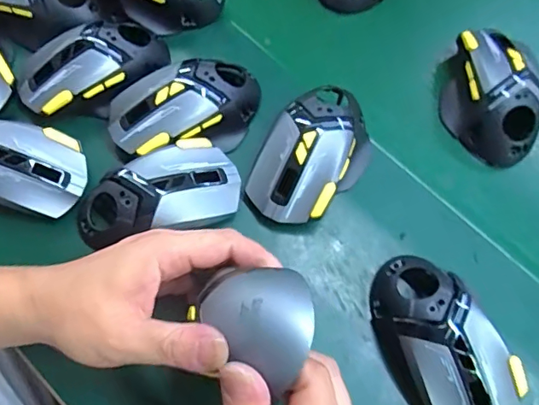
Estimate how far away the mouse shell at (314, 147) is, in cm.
36.1
